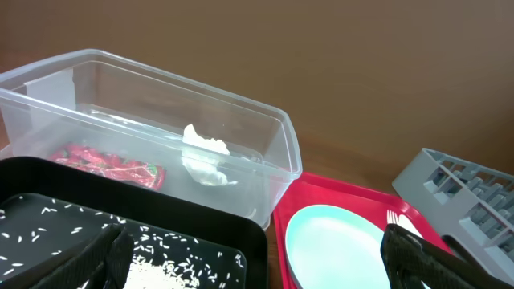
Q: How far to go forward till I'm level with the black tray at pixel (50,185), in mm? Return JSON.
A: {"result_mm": 151}
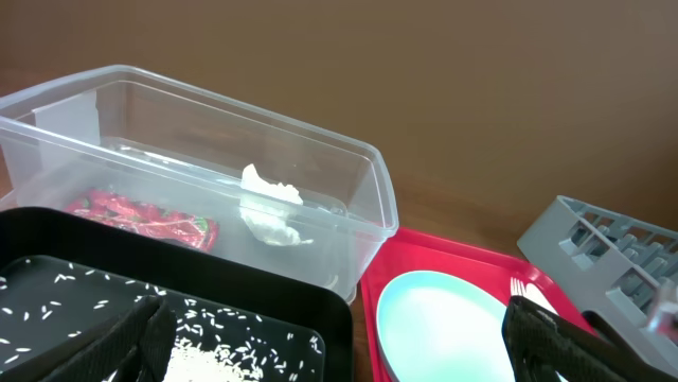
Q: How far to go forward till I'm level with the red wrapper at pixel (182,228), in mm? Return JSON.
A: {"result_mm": 203}
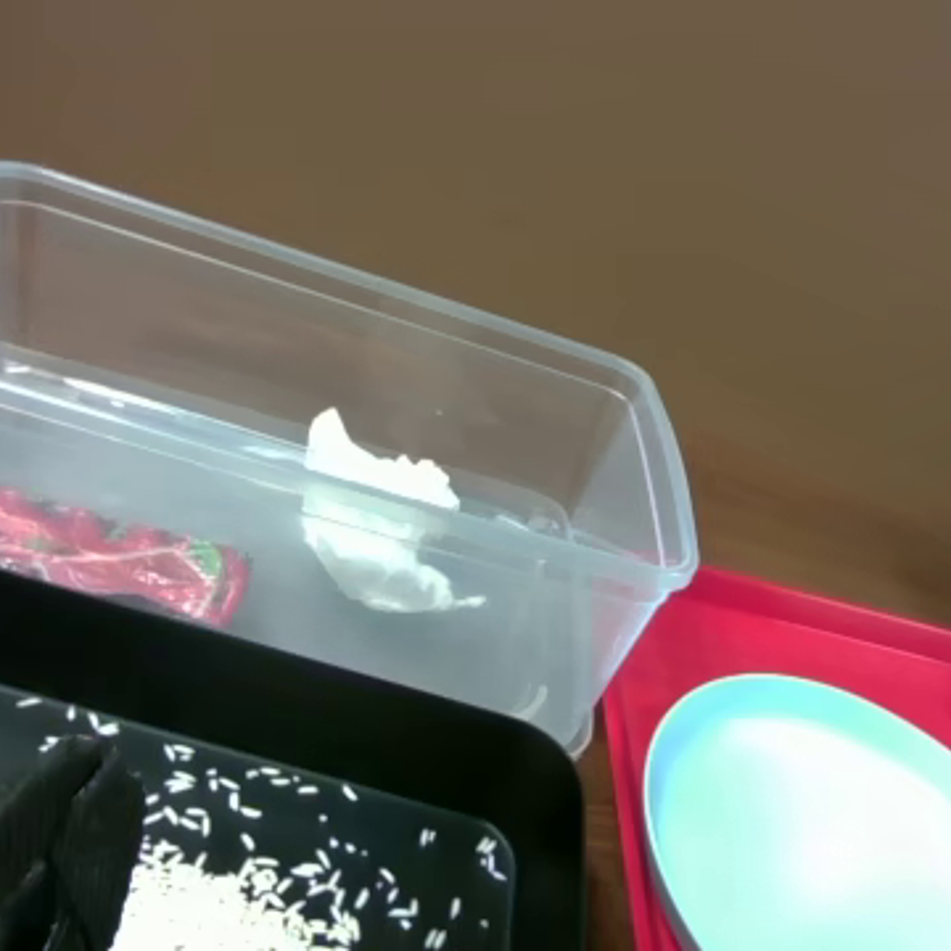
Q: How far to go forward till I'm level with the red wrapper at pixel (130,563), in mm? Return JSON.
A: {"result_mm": 202}
